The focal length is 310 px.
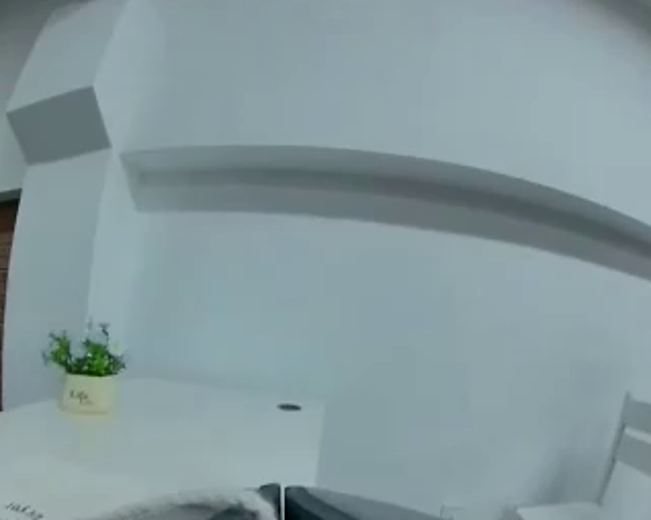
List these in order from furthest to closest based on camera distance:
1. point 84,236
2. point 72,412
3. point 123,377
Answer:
point 123,377 → point 84,236 → point 72,412

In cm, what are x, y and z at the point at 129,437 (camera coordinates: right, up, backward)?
(-33.0, -29.0, -40.2)

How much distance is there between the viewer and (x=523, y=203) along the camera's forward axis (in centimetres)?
108.9

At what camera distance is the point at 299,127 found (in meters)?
0.941

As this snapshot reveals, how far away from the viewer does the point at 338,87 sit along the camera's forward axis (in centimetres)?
97.6

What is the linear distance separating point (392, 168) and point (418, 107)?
0.215 m

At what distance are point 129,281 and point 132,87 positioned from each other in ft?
2.275

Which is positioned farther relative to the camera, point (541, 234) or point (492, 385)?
point (541, 234)

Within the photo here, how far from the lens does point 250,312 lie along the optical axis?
97.0cm

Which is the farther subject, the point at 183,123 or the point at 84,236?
the point at 183,123

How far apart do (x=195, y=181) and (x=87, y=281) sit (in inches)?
20.00

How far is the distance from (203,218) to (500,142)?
3.322 feet

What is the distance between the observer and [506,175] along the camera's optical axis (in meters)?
0.944

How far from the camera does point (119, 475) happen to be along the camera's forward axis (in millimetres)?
275

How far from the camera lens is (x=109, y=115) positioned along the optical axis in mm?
835

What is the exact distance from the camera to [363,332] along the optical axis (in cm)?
97.3

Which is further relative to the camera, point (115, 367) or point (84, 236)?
point (84, 236)

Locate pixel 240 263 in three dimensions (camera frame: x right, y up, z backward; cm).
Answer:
(-27.8, -0.5, -100.5)

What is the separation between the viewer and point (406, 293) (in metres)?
1.006

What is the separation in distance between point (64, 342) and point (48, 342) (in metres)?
0.447

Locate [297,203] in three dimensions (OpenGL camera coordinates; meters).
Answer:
(-0.090, 0.191, -1.056)

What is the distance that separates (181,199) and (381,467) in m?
1.164

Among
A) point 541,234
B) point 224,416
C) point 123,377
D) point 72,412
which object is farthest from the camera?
point 541,234
